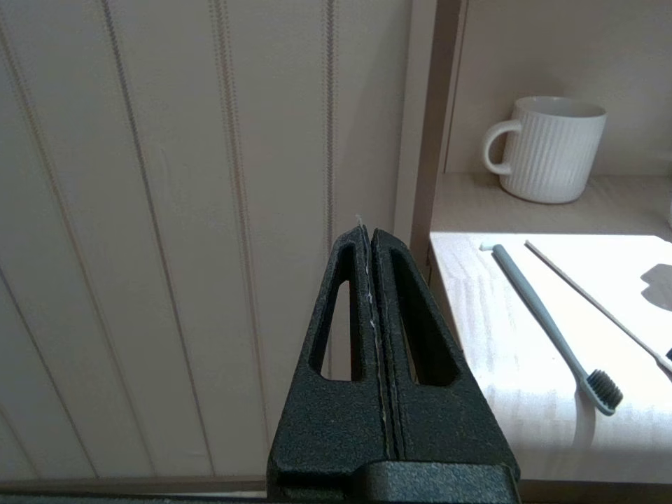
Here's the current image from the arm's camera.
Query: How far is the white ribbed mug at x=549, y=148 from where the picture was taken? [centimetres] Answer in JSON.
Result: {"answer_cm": 49.1}
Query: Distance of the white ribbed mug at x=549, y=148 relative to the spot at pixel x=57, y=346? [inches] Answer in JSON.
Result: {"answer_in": 30.6}
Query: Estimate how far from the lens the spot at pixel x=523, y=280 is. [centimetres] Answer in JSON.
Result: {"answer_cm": 39.8}
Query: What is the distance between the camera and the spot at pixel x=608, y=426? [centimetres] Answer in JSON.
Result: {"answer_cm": 30.2}
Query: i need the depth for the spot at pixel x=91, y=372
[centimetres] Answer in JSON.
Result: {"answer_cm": 78.0}
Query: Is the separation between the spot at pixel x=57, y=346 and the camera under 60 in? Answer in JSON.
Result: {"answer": true}
